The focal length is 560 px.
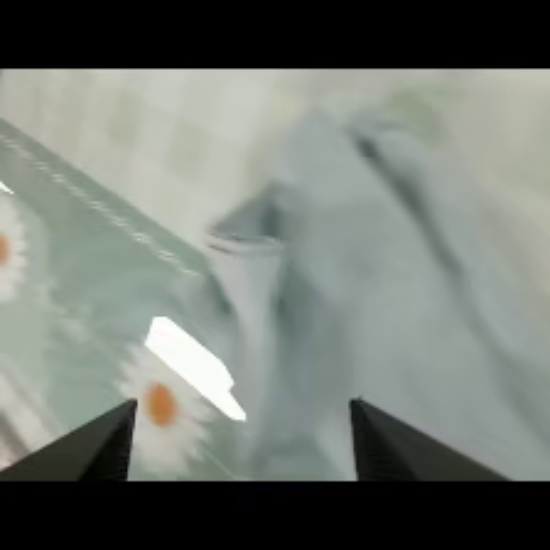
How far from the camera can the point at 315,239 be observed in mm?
349

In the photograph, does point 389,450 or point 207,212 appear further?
point 207,212

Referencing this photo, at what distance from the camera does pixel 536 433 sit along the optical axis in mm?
272

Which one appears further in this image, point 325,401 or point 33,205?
point 33,205

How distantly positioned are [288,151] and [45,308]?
34.5 cm

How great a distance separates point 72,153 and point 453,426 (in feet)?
1.314

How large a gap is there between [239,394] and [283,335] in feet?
0.202

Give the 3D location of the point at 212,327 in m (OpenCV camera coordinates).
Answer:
(-0.020, 0.016, 0.419)

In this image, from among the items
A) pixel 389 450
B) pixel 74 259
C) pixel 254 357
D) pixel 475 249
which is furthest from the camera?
pixel 74 259

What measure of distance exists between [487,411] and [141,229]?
0.296m

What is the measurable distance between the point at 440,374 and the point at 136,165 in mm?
290

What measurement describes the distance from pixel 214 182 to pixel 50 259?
242 millimetres

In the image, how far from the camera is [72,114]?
20.04 inches

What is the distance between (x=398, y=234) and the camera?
310mm

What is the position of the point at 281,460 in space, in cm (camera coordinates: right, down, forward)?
(2.9, 10.7, 39.0)

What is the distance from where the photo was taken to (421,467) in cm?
14.1

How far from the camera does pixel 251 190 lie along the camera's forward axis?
378 mm

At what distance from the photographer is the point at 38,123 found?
0.552 m

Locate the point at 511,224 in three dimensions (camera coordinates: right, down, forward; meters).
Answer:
(0.129, -0.038, 0.266)

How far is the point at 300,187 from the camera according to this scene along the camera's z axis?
350 mm

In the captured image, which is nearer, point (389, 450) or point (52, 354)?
point (389, 450)

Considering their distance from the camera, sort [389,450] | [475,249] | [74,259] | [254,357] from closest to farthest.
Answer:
[389,450]
[475,249]
[254,357]
[74,259]

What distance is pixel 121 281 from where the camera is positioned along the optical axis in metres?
0.490
